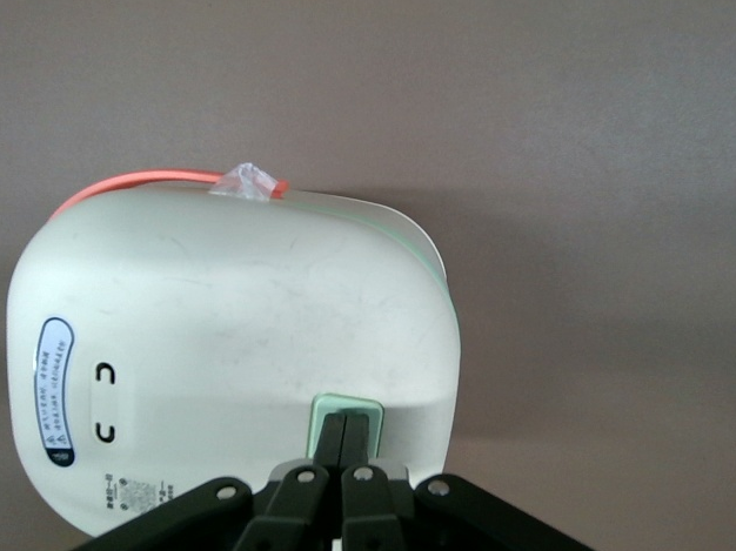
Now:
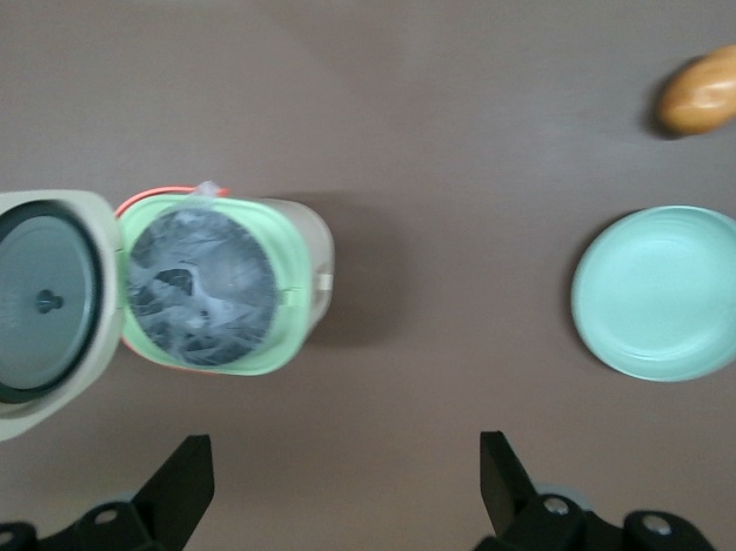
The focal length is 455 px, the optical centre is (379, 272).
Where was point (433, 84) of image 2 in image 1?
[647, 14]
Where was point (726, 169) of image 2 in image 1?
out of view
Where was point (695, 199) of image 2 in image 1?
out of view
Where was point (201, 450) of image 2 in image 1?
on the gripper
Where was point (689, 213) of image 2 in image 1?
out of view
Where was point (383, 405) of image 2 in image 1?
hidden
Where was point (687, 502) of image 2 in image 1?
out of view
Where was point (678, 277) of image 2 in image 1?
out of view
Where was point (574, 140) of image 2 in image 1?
out of view
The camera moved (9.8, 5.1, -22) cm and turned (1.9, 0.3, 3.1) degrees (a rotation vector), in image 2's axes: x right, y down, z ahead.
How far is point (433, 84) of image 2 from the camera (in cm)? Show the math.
Same point in image 1: (647, 14)
Lens distortion: small
Corrected for the turn = (647, 14) rotated by (-1.9, -0.3, -3.1) degrees = (625, 21)
Disparity in x = 625 - 433 = 192 px
Pixels from centre = 625 - 379 = 246 px
Depth = (focal length * move right - pixels from centre * move ahead) / disparity = (455 * 9.8 - 246 * (-22)) / 192 = (4459 - (-5412)) / 192 = 9871 / 192 = 51.4 cm
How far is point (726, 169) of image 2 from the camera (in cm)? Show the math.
Same point in image 1: out of view, so can't triangulate
Depth ~ 48.7 cm
